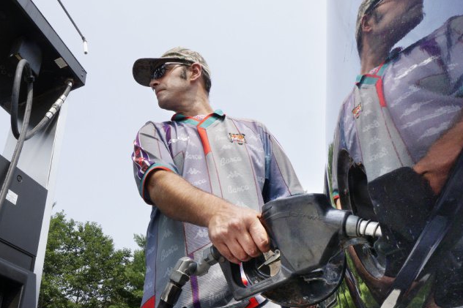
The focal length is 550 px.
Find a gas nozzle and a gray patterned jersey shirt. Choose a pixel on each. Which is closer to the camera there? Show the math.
Gas nozzle: pixel (299, 251), depth ≈ 91.2 cm
Gray patterned jersey shirt: pixel (218, 174), depth ≈ 160.6 cm
Compare the depths: 91.2 < 160.6
Closer to the camera: gas nozzle
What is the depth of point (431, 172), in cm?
71.3
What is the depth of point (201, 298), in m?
1.383
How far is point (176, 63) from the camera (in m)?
2.143
